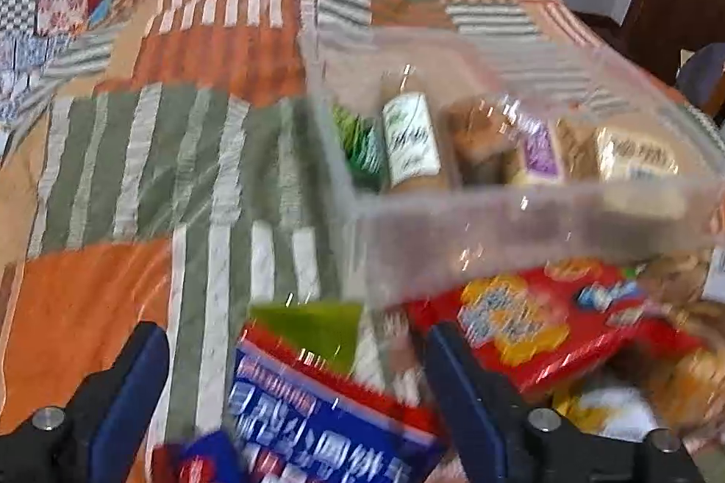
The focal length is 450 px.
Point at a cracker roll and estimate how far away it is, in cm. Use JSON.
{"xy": [412, 142], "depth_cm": 23.0}
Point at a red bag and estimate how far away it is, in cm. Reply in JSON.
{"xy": [526, 326], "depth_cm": 15.9}
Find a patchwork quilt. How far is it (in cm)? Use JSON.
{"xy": [225, 31], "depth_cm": 42.3}
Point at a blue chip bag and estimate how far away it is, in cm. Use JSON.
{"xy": [291, 480], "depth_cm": 11.8}
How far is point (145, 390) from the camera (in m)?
0.091
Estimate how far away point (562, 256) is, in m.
0.201
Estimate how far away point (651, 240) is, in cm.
21.4
